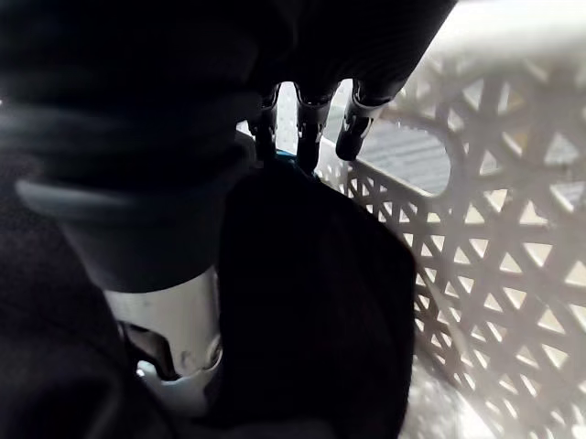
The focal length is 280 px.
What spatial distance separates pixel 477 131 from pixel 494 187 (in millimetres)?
26

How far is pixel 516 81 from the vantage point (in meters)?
0.108

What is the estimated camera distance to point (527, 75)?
10.6cm

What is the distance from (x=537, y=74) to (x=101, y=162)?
0.487ft

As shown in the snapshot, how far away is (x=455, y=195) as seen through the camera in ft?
0.428

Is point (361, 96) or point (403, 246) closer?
point (361, 96)

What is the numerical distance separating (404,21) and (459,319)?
14.1 cm

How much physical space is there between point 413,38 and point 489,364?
0.149 m

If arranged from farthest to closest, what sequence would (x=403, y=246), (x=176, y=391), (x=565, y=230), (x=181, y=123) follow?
(x=403, y=246) > (x=565, y=230) > (x=176, y=391) > (x=181, y=123)

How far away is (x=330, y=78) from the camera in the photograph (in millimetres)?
91

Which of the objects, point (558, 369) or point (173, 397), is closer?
point (173, 397)

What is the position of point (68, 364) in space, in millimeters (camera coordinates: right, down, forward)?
(-65, 41, 82)

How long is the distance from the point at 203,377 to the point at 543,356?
132 millimetres

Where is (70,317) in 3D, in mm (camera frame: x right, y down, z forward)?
(-68, 28, 87)

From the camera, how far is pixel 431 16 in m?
0.065

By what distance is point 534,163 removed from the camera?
11.0 cm

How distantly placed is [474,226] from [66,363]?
6.49 inches

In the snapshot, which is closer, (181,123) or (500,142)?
(181,123)

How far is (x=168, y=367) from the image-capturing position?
0.069 meters

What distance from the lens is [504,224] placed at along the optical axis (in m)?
0.118

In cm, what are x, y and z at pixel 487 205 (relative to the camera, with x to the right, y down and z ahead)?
(8.9, -1.1, 12.1)

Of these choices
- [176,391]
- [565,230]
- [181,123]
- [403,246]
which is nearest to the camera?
[181,123]

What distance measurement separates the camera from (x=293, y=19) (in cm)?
4.9
